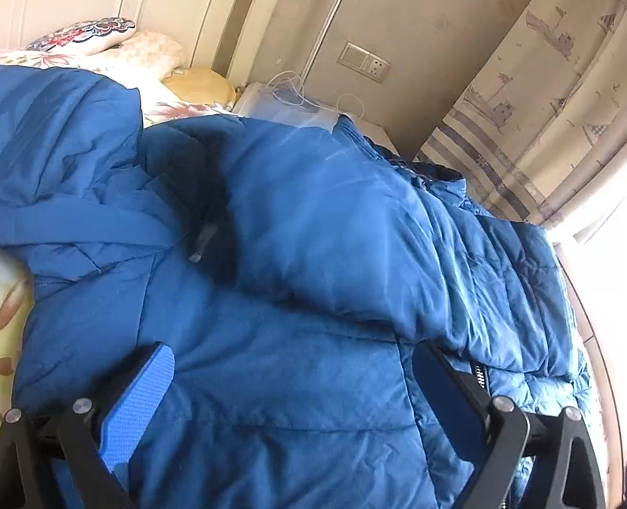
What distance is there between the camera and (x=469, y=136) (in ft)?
2.312

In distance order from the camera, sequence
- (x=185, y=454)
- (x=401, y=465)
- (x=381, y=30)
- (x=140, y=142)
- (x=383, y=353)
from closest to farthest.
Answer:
(x=185, y=454) < (x=401, y=465) < (x=383, y=353) < (x=140, y=142) < (x=381, y=30)

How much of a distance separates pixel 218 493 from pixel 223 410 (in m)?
0.034

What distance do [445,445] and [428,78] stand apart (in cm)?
110.5

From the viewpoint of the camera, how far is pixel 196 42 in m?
0.686

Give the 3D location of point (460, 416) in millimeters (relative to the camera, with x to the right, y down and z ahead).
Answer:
(47, 49, 71)

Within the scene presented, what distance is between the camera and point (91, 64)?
19.3 cm

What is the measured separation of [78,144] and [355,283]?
0.162 meters

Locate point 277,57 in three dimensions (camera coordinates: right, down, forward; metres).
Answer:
(-0.106, -0.648, 0.785)

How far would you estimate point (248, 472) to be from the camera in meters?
0.082

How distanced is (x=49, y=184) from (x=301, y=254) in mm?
130

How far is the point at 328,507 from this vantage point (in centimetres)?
8.0

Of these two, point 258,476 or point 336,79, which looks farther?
point 336,79

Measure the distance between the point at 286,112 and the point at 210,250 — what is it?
707 mm

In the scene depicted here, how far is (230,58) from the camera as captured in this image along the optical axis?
75.0 centimetres

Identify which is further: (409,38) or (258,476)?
(409,38)

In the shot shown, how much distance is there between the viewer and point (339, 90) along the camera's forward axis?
0.891 meters

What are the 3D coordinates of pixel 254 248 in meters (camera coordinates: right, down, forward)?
(-0.025, -0.002, 0.121)

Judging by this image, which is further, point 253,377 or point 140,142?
point 140,142

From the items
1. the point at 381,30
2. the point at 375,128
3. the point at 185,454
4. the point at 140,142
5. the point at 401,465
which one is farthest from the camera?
the point at 375,128

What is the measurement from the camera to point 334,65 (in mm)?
822

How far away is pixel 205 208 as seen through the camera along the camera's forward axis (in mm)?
158

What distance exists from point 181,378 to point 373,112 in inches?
42.04
